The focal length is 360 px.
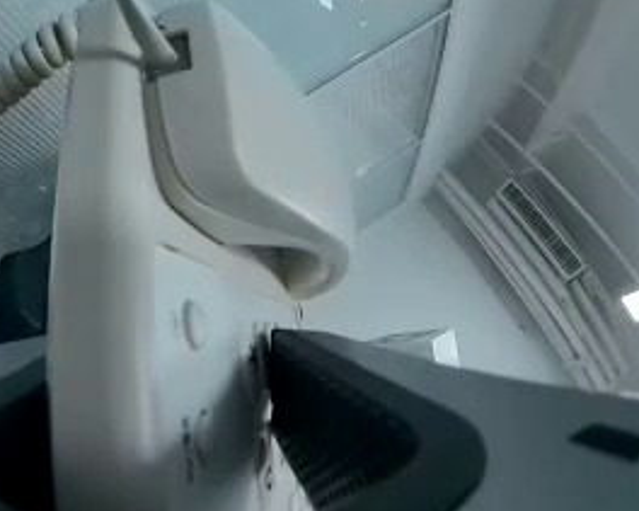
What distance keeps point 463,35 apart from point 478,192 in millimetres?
1999

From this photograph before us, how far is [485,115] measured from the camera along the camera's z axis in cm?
281.8

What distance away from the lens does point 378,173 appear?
2508 mm

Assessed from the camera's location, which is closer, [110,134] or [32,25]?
[110,134]

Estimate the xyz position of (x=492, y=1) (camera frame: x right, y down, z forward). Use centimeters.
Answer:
(91.7, -113.3, 151.5)

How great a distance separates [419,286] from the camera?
139.31 inches

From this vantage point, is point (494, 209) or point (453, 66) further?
point (494, 209)

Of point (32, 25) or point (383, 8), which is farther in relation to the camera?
point (383, 8)

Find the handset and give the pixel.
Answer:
(240, 141)

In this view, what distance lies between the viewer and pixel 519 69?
247.4 centimetres

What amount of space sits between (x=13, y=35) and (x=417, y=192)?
3.372 m

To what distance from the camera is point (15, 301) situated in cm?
55.7

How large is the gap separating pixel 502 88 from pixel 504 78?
13.9 centimetres

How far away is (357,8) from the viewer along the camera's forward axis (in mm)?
1090

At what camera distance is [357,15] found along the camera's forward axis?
1.123 meters

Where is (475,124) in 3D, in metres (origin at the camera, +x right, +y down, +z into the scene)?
(1.285, -0.970, 2.857)

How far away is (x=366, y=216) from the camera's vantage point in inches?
126.52
